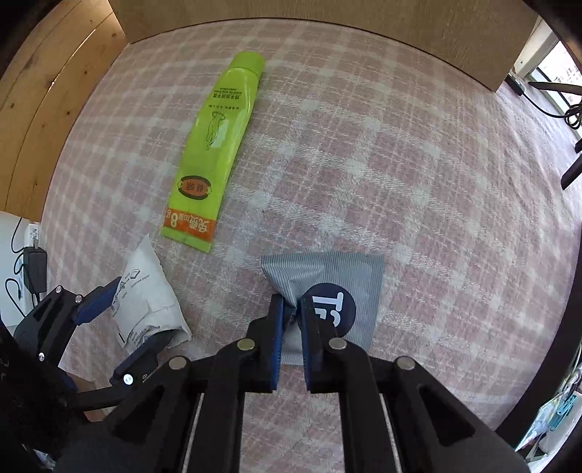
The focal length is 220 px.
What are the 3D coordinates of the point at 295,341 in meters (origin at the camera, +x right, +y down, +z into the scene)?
(0.003, 0.063, 0.136)

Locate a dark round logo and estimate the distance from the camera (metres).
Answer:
(342,291), 0.135 metres

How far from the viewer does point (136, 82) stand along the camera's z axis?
0.204 m

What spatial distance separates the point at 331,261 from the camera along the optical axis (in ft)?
0.445

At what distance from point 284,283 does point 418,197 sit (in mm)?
120

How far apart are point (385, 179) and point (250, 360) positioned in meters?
0.151

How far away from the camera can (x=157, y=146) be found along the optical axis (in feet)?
0.596

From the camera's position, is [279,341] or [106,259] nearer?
[279,341]

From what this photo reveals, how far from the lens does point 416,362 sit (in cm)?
6.2

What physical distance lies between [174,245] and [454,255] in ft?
0.764

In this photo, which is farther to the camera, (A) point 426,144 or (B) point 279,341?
(A) point 426,144

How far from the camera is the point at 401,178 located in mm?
153

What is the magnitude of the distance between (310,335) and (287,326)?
1.84 inches

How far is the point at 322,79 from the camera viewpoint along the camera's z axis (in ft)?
0.546

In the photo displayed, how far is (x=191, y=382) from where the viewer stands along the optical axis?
6.1 centimetres

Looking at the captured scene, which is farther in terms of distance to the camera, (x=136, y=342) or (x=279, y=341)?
(x=136, y=342)

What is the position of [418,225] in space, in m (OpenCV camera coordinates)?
(0.097, -0.014, 0.149)

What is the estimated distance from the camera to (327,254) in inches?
5.42
